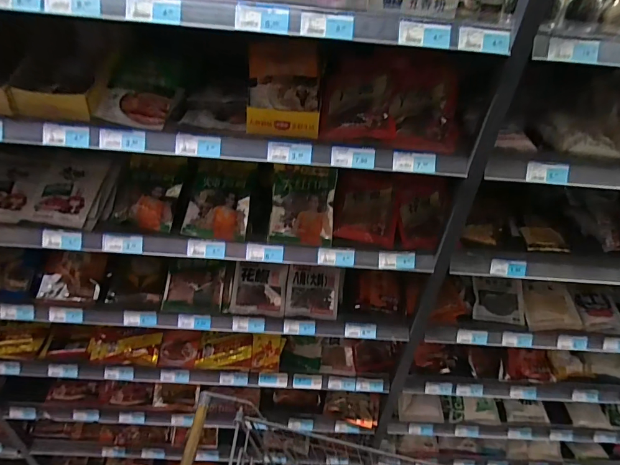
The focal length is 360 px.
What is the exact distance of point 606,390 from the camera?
1032mm

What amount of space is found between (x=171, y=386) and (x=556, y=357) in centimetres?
116.5

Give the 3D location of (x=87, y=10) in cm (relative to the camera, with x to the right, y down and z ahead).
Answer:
(-31.8, -31.9, 50.9)

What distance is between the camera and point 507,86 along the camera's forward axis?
55.6cm

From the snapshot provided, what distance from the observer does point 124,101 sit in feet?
2.050

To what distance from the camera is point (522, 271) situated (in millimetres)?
772

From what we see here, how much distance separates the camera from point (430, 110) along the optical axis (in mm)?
655

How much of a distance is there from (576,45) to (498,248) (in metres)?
0.407

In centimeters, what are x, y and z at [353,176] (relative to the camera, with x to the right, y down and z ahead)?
(10.4, -13.4, 84.7)

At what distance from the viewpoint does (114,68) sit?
0.660 m

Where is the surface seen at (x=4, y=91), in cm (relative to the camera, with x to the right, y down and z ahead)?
(-50.4, -23.2, 58.6)

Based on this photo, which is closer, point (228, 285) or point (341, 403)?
point (228, 285)

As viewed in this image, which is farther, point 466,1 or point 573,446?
point 573,446

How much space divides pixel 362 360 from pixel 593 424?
82.2 cm

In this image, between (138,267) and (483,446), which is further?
(483,446)

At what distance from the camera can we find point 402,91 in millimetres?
665

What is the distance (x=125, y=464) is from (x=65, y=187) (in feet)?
3.601

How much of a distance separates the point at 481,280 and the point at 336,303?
377mm

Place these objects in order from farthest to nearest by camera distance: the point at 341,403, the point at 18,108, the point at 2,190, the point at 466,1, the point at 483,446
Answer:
1. the point at 483,446
2. the point at 341,403
3. the point at 2,190
4. the point at 18,108
5. the point at 466,1

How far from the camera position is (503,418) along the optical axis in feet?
3.759

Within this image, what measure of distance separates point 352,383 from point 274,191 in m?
0.598

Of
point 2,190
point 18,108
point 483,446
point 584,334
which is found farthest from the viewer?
point 483,446

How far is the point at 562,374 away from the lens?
3.384ft
